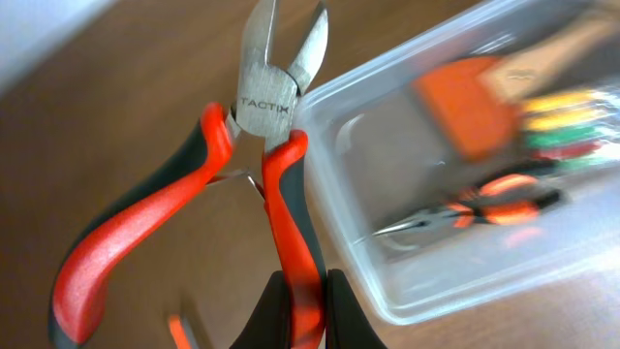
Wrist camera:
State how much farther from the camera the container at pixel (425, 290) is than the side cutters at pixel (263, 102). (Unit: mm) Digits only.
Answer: 245
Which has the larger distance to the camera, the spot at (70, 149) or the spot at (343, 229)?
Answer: spot at (70, 149)
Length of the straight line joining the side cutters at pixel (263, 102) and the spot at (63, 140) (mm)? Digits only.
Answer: 426
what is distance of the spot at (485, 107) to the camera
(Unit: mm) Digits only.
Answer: 290
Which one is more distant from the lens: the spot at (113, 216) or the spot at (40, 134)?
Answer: spot at (40, 134)
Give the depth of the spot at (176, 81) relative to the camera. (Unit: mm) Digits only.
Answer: 354
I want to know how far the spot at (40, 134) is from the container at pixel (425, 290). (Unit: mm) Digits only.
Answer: 490
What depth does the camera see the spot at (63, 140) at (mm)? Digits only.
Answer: 383
